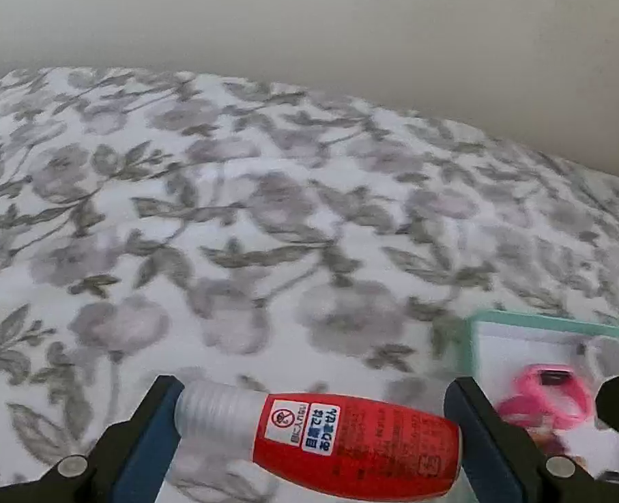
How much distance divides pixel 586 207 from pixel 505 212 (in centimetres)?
14.9

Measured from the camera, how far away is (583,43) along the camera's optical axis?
0.407 metres

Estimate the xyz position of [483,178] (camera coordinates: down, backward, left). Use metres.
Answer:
(-0.079, -0.417, -0.185)

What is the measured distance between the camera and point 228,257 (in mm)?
305

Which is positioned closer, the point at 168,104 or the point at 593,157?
the point at 168,104

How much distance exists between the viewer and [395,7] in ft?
1.375

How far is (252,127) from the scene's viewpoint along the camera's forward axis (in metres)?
0.408

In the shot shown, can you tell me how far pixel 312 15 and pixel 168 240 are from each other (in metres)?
0.317

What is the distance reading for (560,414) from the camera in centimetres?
23.0

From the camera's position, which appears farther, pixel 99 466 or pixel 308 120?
pixel 308 120

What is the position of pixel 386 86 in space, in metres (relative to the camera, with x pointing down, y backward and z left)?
(-0.206, -0.489, -0.095)

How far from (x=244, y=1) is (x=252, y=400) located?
0.469 m

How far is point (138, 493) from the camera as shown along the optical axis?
0.236 ft

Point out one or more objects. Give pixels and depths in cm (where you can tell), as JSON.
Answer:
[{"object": "red bottle", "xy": [355, 446], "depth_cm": 9.1}, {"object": "tray", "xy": [478, 350]}, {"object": "floral bedspread", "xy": [109, 248], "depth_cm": 29.2}]

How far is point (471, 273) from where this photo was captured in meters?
0.329

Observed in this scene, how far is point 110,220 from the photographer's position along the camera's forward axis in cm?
31.1

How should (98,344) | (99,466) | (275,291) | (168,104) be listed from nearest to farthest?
(99,466)
(98,344)
(275,291)
(168,104)

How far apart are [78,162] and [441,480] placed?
38.7 cm
